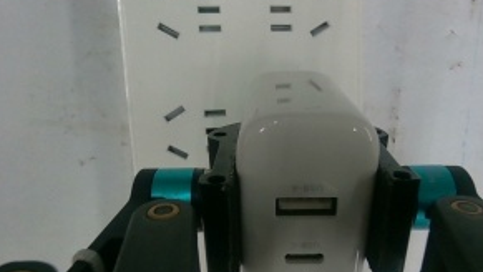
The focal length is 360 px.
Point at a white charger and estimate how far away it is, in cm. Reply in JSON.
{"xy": [307, 146], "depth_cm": 8.3}
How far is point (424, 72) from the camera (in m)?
0.17
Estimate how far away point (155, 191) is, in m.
0.09
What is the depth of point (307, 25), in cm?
13.0
